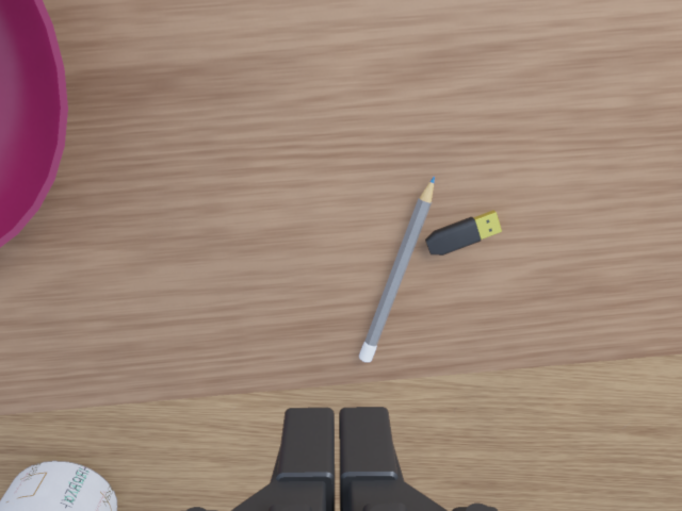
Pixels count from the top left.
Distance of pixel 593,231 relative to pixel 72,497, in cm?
about 33.5 centimeters
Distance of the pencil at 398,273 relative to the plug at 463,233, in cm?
about 4.1 centimeters
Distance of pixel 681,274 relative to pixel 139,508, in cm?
about 36.8 centimeters
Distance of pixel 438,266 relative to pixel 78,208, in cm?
about 19.5 centimeters
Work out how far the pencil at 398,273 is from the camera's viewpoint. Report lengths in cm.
about 30.8 centimeters
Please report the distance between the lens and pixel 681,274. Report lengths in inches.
about 12.8 inches
